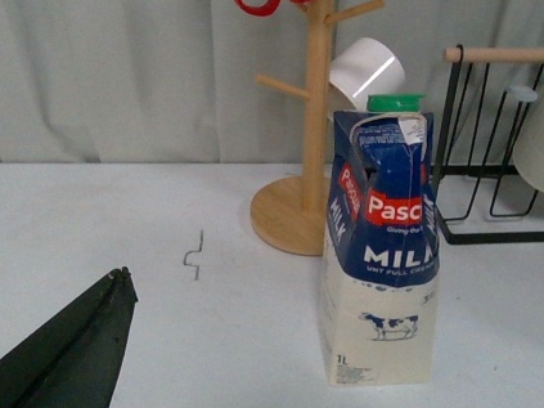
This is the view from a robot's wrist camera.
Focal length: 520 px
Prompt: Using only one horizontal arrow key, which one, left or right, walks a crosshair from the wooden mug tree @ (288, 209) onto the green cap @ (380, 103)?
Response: right

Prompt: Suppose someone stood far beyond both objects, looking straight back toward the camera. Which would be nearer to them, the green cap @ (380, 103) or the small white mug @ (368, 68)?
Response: the small white mug

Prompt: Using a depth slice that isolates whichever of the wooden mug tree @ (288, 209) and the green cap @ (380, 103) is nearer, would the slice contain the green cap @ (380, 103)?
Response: yes

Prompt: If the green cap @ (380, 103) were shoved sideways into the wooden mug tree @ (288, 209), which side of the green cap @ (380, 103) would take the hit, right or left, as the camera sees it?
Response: left

